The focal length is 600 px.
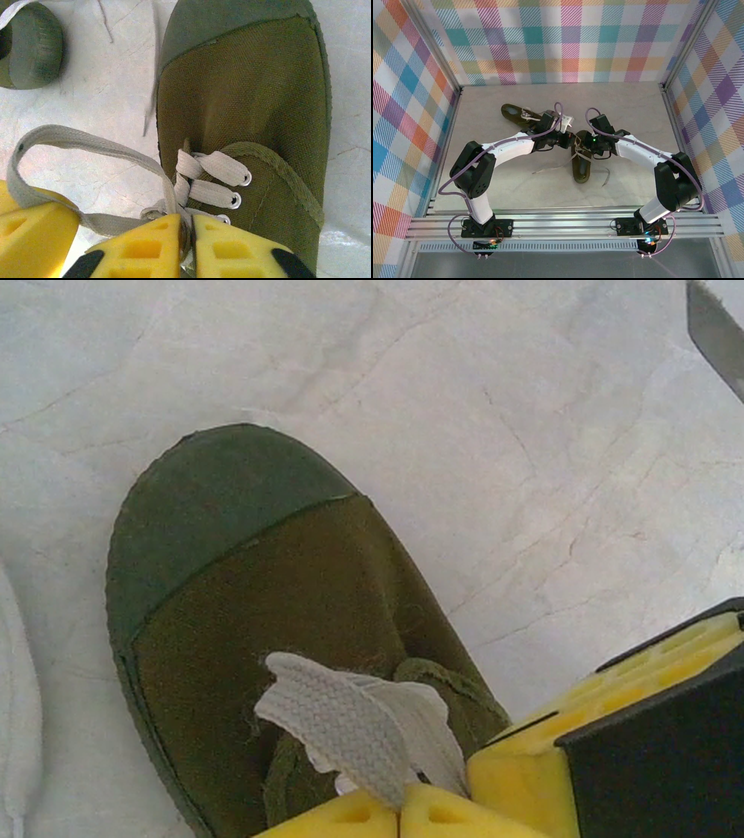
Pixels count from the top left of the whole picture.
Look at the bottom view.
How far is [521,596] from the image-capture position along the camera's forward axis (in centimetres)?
26.0

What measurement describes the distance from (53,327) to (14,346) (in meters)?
0.015

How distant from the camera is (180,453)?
17.4cm

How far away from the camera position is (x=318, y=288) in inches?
10.53

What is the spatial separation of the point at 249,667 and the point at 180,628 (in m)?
0.021

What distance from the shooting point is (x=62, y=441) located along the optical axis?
0.198 meters

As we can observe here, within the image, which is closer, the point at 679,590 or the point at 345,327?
the point at 345,327

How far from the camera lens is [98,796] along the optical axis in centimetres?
16.8

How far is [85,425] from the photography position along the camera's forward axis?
203mm

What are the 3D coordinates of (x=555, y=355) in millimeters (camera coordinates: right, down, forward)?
(100, -111, 326)

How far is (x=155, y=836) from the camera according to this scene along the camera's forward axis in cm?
17.0

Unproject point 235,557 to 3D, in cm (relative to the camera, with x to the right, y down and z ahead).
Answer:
(-3.8, 0.0, 17.0)

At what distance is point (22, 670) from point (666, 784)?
0.165 metres

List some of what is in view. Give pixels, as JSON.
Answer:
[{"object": "flat cream-white lace", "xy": [351, 721]}]

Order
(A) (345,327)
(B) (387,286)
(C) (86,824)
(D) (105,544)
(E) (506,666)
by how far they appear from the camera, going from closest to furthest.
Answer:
(C) (86,824) < (D) (105,544) < (E) (506,666) < (A) (345,327) < (B) (387,286)

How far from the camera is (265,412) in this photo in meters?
0.234

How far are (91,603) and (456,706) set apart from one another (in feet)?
0.378

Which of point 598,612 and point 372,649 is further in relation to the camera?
point 598,612
